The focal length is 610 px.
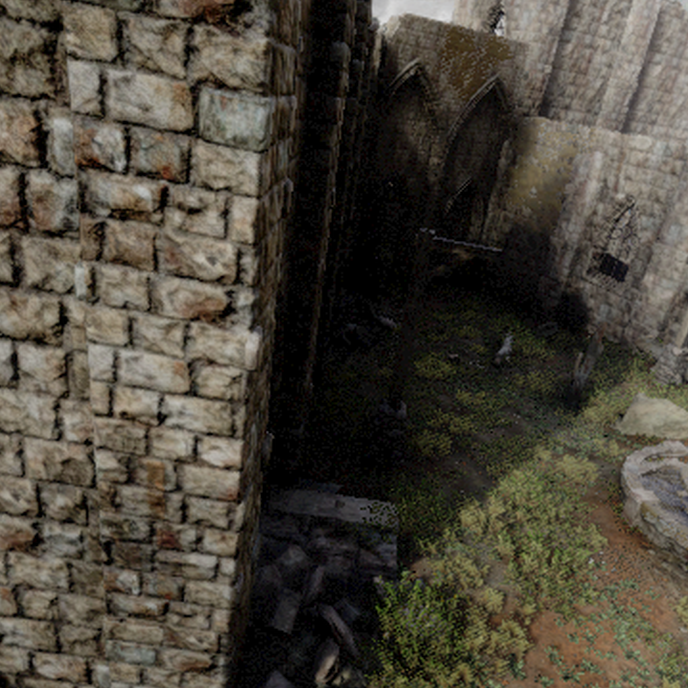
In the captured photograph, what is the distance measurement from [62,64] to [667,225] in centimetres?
2004

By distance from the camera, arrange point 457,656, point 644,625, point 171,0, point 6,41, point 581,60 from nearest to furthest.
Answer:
point 171,0
point 6,41
point 457,656
point 644,625
point 581,60

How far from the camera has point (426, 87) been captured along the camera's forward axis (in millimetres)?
23668

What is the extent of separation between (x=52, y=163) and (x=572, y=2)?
87.8 ft

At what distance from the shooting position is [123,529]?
5676 millimetres

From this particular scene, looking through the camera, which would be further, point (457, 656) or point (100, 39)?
point (457, 656)

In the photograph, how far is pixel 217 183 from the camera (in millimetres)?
4481

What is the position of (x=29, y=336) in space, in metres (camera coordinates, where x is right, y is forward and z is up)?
(-2.64, 5.36, 0.03)

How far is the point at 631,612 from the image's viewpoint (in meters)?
8.97

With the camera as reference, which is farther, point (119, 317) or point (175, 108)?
point (119, 317)

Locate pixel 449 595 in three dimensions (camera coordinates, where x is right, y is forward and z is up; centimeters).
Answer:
(165, 909, -392)

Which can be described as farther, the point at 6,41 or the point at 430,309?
the point at 430,309

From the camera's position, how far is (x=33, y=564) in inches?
248

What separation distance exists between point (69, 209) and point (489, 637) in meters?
7.39

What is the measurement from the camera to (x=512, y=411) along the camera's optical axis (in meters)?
15.8

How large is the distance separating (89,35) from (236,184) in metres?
1.23

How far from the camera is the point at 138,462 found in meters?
5.39

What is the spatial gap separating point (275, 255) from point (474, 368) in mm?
13802

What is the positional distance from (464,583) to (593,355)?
8.72 m

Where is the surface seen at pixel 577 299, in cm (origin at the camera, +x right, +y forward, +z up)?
(924, 2396, 163)

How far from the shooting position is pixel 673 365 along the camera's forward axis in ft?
59.3

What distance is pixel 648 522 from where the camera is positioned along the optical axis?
1086cm

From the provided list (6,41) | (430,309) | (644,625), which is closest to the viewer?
(6,41)
